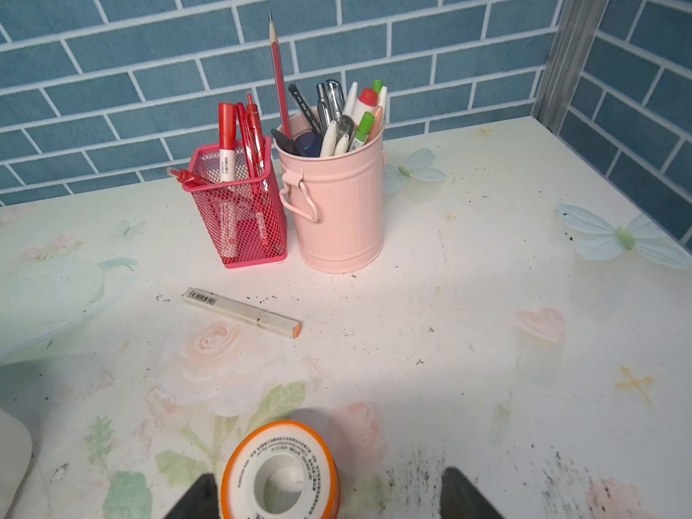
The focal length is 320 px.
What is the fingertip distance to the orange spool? 14.6 centimetres.
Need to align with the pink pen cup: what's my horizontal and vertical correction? 1.2 centimetres to the right and 3.5 centimetres up.
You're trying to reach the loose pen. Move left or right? Left.
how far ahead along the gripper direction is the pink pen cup 21.7 centimetres.
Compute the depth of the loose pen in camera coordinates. 31.3 centimetres.
